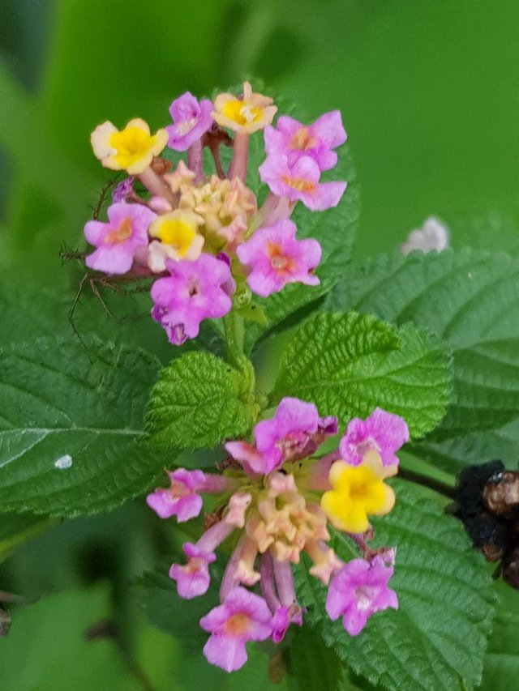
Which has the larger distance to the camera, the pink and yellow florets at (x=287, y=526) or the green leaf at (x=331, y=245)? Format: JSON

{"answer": "green leaf"}

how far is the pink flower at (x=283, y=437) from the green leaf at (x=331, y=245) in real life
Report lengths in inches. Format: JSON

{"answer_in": 1.2}

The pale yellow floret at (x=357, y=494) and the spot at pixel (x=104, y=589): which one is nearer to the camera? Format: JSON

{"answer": "pale yellow floret at (x=357, y=494)"}

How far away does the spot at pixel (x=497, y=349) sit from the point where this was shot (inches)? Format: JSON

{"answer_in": 5.3}

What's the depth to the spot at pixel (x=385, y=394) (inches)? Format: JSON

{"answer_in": 4.6}

